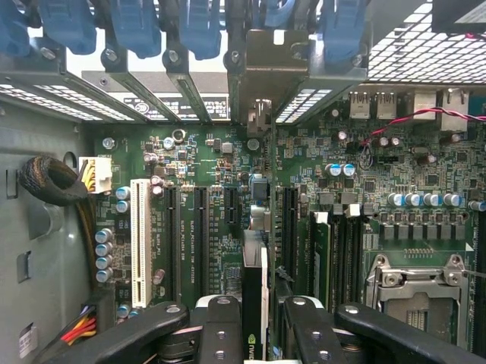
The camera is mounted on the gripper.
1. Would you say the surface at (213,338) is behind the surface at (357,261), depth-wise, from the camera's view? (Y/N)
N.
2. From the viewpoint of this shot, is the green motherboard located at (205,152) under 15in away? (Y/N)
Y.
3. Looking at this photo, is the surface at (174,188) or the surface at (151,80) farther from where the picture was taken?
The surface at (174,188) is the more distant one.
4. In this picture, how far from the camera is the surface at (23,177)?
Somewhere near 5.6in.
